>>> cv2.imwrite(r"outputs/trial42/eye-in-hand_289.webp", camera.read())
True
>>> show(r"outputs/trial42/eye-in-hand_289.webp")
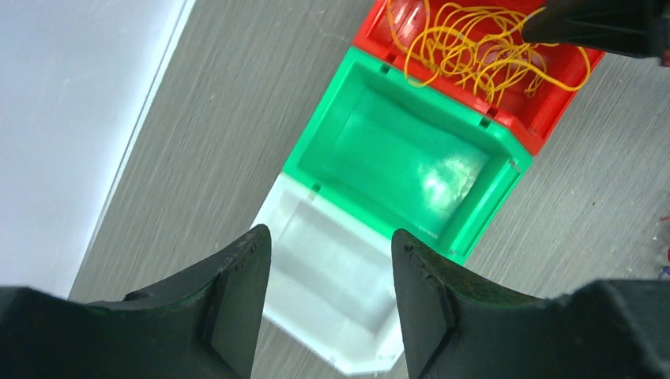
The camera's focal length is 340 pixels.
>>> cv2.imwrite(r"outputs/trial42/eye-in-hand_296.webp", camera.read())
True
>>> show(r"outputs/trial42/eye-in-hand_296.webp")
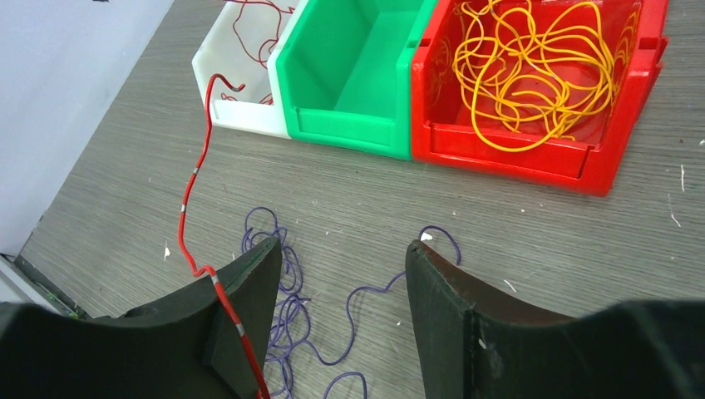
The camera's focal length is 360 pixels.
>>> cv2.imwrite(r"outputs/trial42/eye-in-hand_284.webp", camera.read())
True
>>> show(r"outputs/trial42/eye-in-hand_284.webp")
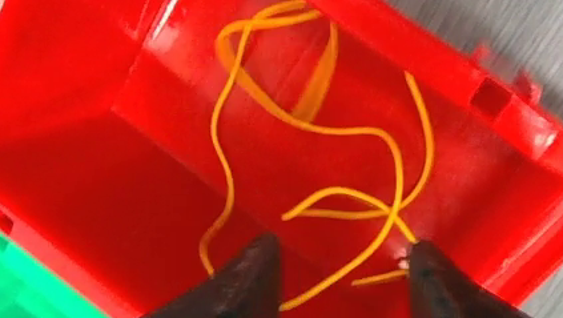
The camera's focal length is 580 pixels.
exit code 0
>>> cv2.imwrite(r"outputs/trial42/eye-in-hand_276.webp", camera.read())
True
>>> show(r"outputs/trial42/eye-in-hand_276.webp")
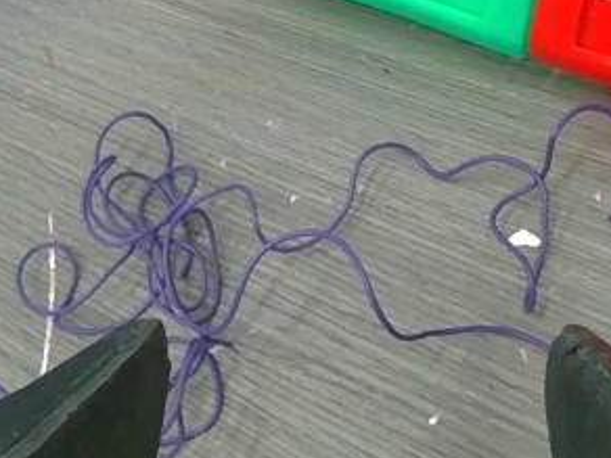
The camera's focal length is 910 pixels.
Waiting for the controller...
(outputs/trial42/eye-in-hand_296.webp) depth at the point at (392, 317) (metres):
0.250
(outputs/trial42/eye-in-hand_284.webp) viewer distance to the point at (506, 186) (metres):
0.196
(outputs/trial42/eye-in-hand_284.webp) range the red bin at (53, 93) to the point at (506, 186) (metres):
0.159
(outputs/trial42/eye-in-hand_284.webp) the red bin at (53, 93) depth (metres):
0.205
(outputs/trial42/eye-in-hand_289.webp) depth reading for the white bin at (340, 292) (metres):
0.371
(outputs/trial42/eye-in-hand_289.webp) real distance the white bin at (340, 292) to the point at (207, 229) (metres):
0.173
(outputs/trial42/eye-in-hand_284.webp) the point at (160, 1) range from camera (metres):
0.224
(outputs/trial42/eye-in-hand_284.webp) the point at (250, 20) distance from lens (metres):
0.217
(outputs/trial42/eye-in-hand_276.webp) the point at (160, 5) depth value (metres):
0.387
